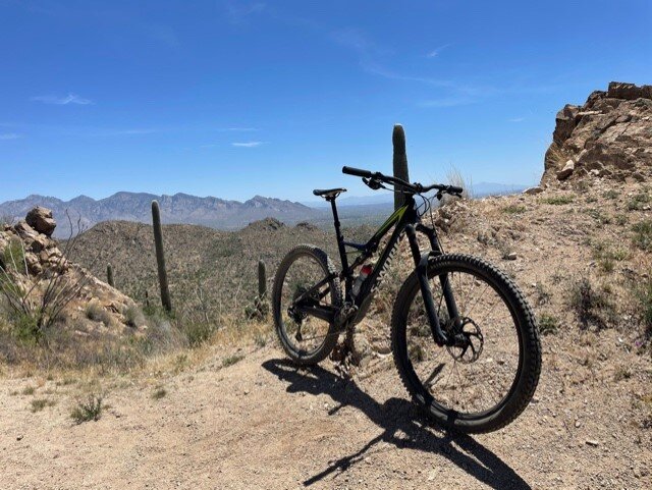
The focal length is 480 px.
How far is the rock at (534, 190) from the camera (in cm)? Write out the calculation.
Edges: (522, 192), (543, 189)
Physical size ≈ 36.4 cm
Apparent size = √((543 − 522)² + (192 − 189)²) = 21 px
Depth = focal length × physical size / apparent size = 480 × 36.4 / 21 = 832.0 cm
